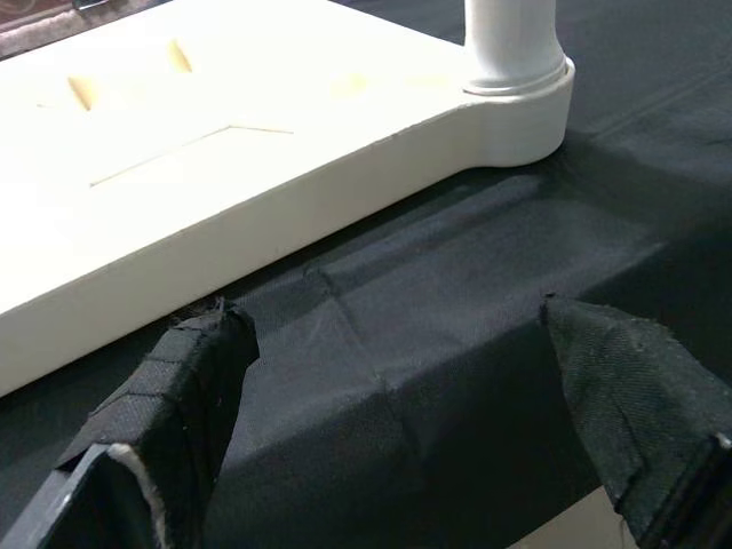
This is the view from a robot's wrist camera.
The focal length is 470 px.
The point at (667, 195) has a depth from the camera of 19.1 centimetres.
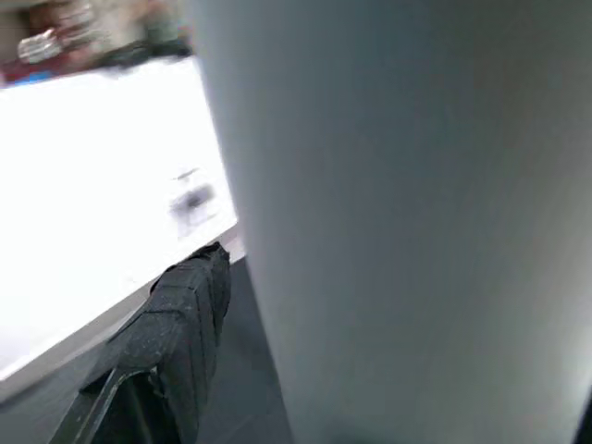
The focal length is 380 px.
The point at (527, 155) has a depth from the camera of 3.8 centimetres.
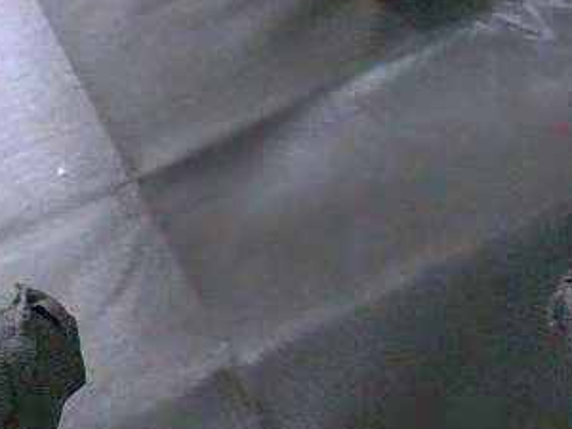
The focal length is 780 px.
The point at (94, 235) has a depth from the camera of 27.9 centimetres.
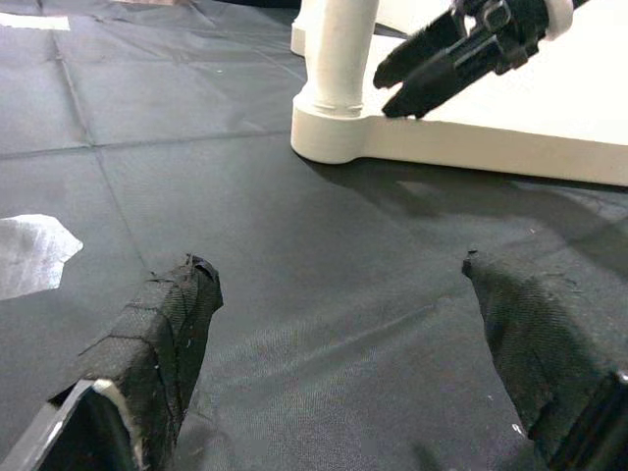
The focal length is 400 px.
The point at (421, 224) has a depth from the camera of 25.7 centimetres.
